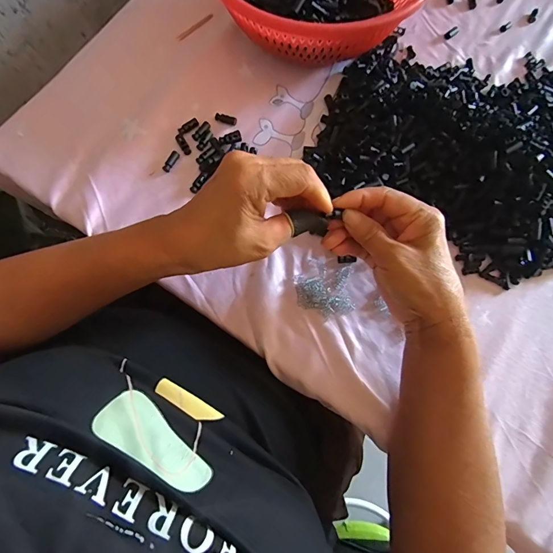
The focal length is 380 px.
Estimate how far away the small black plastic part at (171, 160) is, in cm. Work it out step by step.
Opposite edges: (177, 151), (164, 171)
Physical size ~ 2.7 cm
Size in the image = sqrt((177 - 164)**2 + (171 - 151)**2) = 24 px
Depth = focal length * physical size / size in the image = 380 * 2.7 / 24 = 42.8 cm
